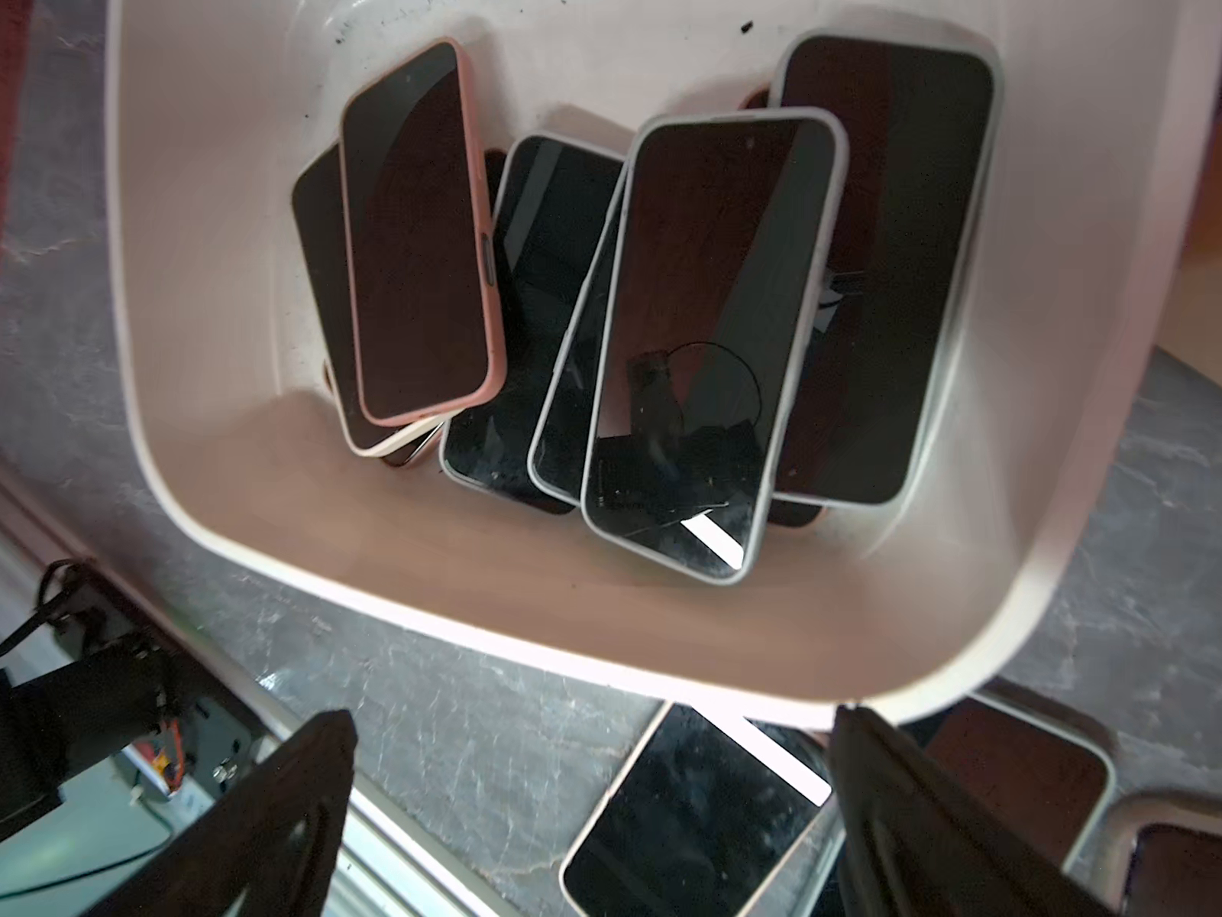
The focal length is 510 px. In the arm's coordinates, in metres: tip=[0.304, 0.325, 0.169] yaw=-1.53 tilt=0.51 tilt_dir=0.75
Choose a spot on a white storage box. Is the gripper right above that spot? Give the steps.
White storage box: pixel (586, 606)
Where the gripper would land: (684, 573)
Gap right in the picture ≈ -0.036 m
Gap up in the picture ≈ -0.013 m
Picture right, in the arm's axes = (cos(yaw), sin(yaw)) = (cos(-1.53), sin(-1.53)) = (0.041, -0.999)
Picture up, in the arm's axes = (-sin(yaw), cos(yaw)) = (0.999, 0.041)
Move = gap right × picture right + gap up × picture up = -0.036 × (0.041, -0.999) + (-0.013) × (0.999, 0.041) = (-0.014, 0.035) m
New position = tip + move = (0.304, 0.325) + (-0.014, 0.035) = (0.290, 0.360) m
Distance to move = √((-0.014)² + 0.035²) = 0.038 m
Lined up (within 0.02 m)? 0.038 ≥ 0.02, so no
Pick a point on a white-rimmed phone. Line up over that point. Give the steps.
White-rimmed phone: pixel (713, 800)
Where the gripper would land: (684, 573)
Gap right in the picture ≈ 0.009 m
Gap up in the picture ≈ -0.112 m
Picture right, in the arm's axes = (cos(yaw), sin(yaw)) = (cos(-1.53), sin(-1.53)) = (0.041, -0.999)
Picture up, in the arm's axes = (-sin(yaw), cos(yaw)) = (0.999, 0.041)
Move = gap right × picture right + gap up × picture up = 0.009 × (0.041, -0.999) + (-0.112) × (0.999, 0.041) = (-0.112, -0.014) m
New position = tip + move = (0.304, 0.325) + (-0.112, -0.014) = (0.192, 0.311) m
Distance to move = √((-0.112)² + (-0.014)²) = 0.113 m
Lined up already (within 0.02 m)? 0.113 ≥ 0.02, so no
